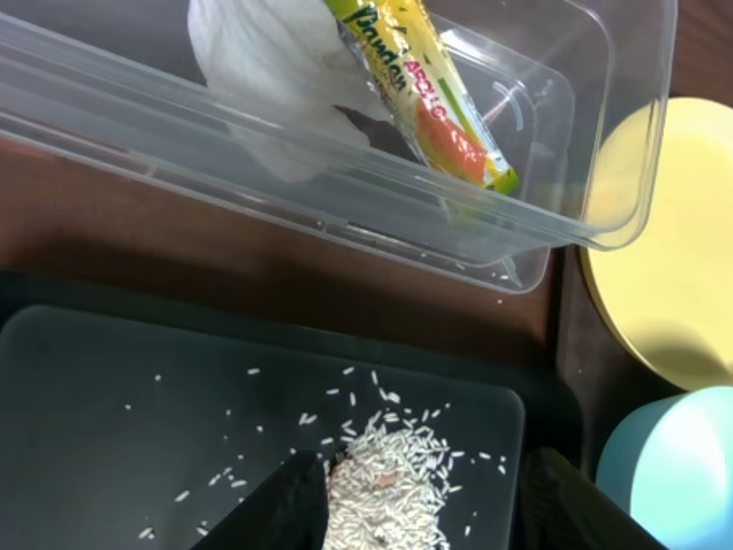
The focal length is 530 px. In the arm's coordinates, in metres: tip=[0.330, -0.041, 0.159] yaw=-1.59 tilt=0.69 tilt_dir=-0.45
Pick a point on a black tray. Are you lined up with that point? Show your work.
Black tray: pixel (36, 352)
Going straight down, the gripper lands at: (302, 414)
Offset right in the image ≈ -0.113 m
Offset up in the image ≈ 0.026 m
Image right, in the arm's axes = (cos(yaw), sin(yaw)) = (cos(-1.59), sin(-1.59)) = (-0.019, -1.000)
Image up, in the arm's axes = (-sin(yaw), cos(yaw)) = (1.000, -0.019)
Move = offset right * image right + offset up * image up = -0.113 * (-0.019, -1.000) + 0.026 * (1.000, -0.019) = (0.028, 0.113) m
New position = tip + move = (0.330, -0.041) + (0.028, 0.113) = (0.358, 0.072) m
Length of the move = sqrt(0.028^2 + 0.113^2) = 0.116 m
Lined up (within 0.02 m)? 0.116 >= 0.02, so no
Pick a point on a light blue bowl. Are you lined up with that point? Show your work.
Light blue bowl: pixel (703, 468)
Going straight down, the gripper lands at: (302, 414)
Offset right in the image ≈ 0.234 m
Offset up in the image ≈ -0.035 m
Image right, in the arm's axes = (cos(yaw), sin(yaw)) = (cos(-1.59), sin(-1.59)) = (-0.019, -1.000)
Image up, in the arm's axes = (-sin(yaw), cos(yaw)) = (1.000, -0.019)
Move = offset right * image right + offset up * image up = 0.234 * (-0.019, -1.000) + (-0.035) * (1.000, -0.019) = (-0.039, -0.233) m
New position = tip + move = (0.330, -0.041) + (-0.039, -0.233) = (0.291, -0.274) m
Length of the move = sqrt((-0.039)^2 + (-0.233)^2) = 0.236 m
Lined up (within 0.02 m)? 0.236 >= 0.02, so no
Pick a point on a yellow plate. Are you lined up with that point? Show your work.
Yellow plate: pixel (707, 292)
Going straight down, the gripper lands at: (302, 414)
Offset right in the image ≈ 0.249 m
Offset up in the image ≈ 0.073 m
Image right, in the arm's axes = (cos(yaw), sin(yaw)) = (cos(-1.59), sin(-1.59)) = (-0.019, -1.000)
Image up, in the arm's axes = (-sin(yaw), cos(yaw)) = (1.000, -0.019)
Move = offset right * image right + offset up * image up = 0.249 * (-0.019, -1.000) + 0.073 * (1.000, -0.019) = (0.068, -0.250) m
New position = tip + move = (0.330, -0.041) + (0.068, -0.250) = (0.398, -0.291) m
Length of the move = sqrt(0.068^2 + (-0.250)^2) = 0.259 m
Lined up (within 0.02 m)? 0.259 >= 0.02, so no
